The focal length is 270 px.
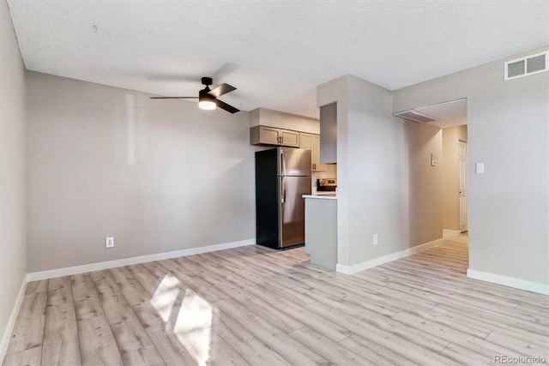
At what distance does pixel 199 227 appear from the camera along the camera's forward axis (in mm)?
4465

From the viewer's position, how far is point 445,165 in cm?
588

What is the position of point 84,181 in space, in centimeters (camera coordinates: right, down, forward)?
(-244, -2, 349)

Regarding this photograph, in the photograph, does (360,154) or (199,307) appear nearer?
(199,307)

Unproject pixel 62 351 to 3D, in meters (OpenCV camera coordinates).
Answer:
(-1.43, 1.13, 1.83)

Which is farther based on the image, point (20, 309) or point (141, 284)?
point (141, 284)

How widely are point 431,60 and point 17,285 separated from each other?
185 inches

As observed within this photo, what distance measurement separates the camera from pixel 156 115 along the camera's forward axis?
4059 millimetres

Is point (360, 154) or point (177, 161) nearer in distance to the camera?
point (360, 154)

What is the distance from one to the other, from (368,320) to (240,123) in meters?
3.80

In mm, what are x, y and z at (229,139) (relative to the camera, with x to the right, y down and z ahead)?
(-799, -776, 4824)

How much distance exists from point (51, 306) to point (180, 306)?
1.20 metres

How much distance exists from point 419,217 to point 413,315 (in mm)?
2476

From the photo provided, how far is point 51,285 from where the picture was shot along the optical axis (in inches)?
120

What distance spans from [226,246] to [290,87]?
9.32 ft

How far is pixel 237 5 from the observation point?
2.06m

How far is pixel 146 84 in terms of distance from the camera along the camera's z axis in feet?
12.0

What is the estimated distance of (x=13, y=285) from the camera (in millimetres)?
2271

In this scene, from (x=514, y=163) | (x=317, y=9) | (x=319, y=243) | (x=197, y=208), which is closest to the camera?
(x=317, y=9)

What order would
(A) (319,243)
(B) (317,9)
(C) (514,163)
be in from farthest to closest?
(A) (319,243)
(C) (514,163)
(B) (317,9)

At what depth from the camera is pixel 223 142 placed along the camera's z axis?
4754mm

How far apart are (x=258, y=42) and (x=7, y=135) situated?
2158 millimetres

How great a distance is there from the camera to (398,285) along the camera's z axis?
2.95 metres
